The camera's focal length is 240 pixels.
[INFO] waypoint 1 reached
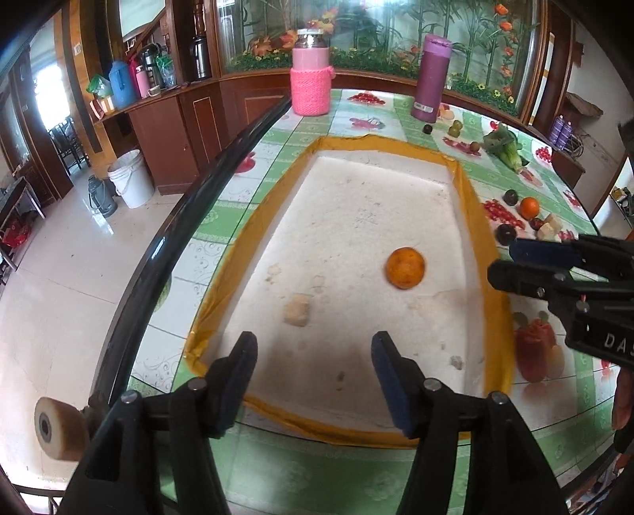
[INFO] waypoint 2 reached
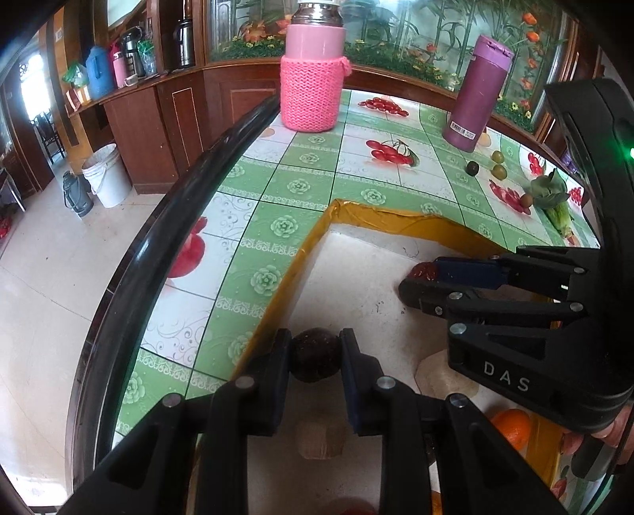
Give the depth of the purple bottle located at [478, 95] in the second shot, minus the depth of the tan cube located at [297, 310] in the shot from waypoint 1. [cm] 5.4 cm
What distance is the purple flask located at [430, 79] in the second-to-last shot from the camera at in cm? 34.6 cm
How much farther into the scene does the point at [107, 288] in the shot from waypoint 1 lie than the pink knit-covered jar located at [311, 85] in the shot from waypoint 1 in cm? 68.8 cm
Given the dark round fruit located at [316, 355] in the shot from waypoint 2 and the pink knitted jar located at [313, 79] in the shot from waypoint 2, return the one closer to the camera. the dark round fruit
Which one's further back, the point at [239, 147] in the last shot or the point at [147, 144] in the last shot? the point at [147, 144] in the last shot
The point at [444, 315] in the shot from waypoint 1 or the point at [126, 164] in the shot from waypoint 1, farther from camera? the point at [126, 164] in the shot from waypoint 1
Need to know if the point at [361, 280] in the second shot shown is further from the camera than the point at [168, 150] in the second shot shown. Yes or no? no
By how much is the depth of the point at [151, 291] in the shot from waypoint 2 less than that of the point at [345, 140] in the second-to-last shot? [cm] 13.3 cm
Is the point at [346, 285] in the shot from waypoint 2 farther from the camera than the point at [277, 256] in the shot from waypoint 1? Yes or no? no
